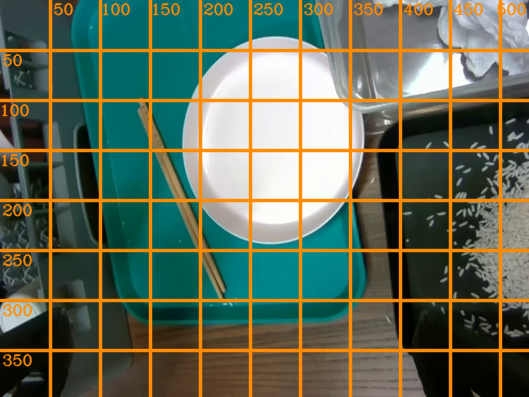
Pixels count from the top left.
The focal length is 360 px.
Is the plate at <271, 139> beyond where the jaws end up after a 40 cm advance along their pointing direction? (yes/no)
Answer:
no
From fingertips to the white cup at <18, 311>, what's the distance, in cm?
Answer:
39.6 cm
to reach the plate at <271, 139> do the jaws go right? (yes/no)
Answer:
yes
